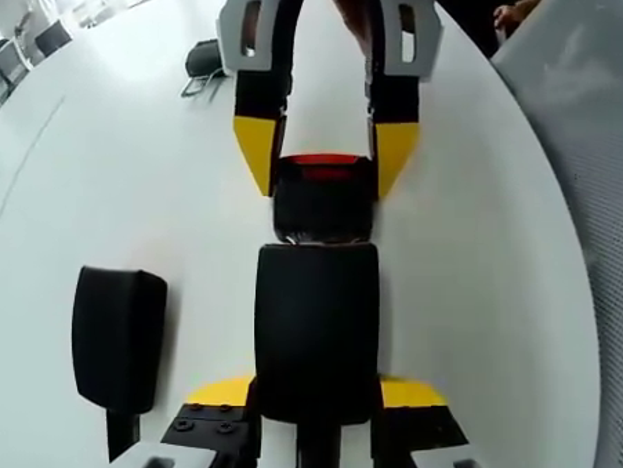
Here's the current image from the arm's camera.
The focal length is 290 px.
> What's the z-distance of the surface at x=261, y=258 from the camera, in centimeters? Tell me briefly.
Looking through the camera, the surface at x=261, y=258 is about 11.6 centimeters away.
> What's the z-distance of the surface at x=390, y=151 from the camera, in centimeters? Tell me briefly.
Looking through the camera, the surface at x=390, y=151 is about 13.4 centimeters away.
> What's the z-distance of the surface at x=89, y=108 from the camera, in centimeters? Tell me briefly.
Looking through the camera, the surface at x=89, y=108 is about 23.7 centimeters away.
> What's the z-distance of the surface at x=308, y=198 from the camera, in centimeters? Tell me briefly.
Looking through the camera, the surface at x=308, y=198 is about 14.2 centimeters away.
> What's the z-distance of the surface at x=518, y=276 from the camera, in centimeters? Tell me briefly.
Looking through the camera, the surface at x=518, y=276 is about 13.5 centimeters away.
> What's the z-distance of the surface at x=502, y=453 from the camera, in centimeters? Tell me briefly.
Looking through the camera, the surface at x=502, y=453 is about 9.5 centimeters away.
